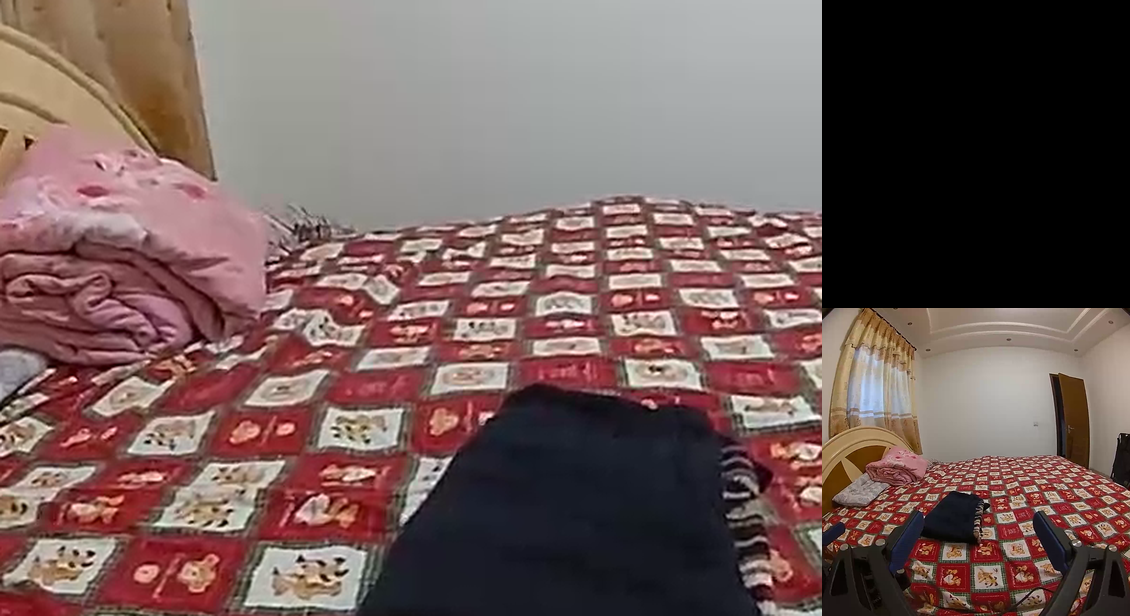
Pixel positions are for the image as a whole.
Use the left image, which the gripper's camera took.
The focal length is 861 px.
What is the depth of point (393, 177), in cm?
235.2
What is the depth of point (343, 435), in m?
0.774
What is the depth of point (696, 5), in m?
2.166
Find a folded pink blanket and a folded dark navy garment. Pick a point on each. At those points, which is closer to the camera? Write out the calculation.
Folded pink blanket: at (86, 266), depth ≈ 99.8 cm
Folded dark navy garment: at (565, 556), depth ≈ 45.1 cm
Comparison: 45.1 < 99.8
Closer to the camera: folded dark navy garment
